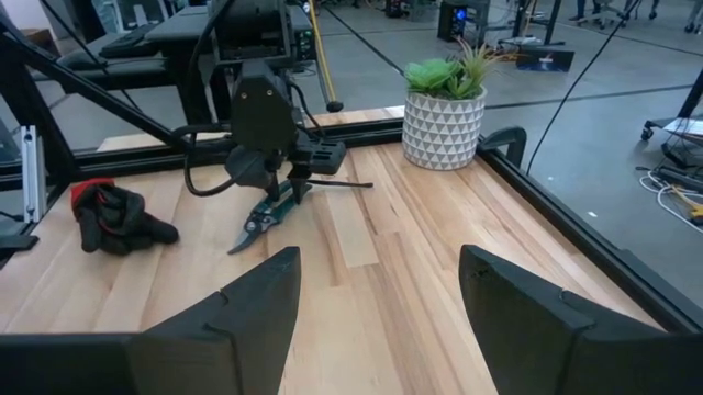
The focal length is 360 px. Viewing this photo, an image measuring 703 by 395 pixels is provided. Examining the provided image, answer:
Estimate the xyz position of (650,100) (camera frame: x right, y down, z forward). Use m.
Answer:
(2.658, -0.879, 3.090)

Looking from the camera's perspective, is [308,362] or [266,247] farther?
[266,247]

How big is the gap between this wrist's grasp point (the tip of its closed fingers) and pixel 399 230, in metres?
0.384

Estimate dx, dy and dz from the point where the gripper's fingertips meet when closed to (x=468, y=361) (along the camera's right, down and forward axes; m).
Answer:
(0.102, 0.133, 0.223)

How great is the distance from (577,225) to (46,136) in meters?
0.806

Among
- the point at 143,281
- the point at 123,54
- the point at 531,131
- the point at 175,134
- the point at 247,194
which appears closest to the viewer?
the point at 143,281

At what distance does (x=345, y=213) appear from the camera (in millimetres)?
523

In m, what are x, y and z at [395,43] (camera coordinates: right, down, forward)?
(0.690, -2.288, 5.158)

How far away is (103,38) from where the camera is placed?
1.248 meters

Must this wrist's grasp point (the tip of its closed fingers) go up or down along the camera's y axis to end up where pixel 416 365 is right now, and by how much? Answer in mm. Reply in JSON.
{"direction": "down", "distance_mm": 136}

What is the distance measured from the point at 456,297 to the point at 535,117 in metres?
3.000

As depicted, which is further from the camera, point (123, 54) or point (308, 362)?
point (123, 54)

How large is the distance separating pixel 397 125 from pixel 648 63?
4.782m

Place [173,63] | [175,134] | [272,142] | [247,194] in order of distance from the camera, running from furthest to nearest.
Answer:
[173,63] > [175,134] > [247,194] > [272,142]

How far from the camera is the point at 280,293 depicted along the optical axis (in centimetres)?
8.1

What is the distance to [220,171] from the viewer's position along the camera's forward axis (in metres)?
0.632

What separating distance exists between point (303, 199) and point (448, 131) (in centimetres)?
25.6

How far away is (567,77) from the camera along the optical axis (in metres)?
3.725

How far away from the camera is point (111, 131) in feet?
9.064

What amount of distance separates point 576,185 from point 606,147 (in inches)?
25.73

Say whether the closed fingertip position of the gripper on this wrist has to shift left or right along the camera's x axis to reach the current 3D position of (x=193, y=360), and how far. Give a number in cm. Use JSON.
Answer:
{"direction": "left", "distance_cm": 3.0}

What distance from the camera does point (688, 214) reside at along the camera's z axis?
1.816 m

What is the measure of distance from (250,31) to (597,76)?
14.502ft

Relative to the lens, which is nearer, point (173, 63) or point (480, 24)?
point (173, 63)

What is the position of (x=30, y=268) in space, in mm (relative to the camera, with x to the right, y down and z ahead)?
(-406, 87, 448)

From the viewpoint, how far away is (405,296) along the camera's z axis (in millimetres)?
396

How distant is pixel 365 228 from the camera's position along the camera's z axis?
49.4cm
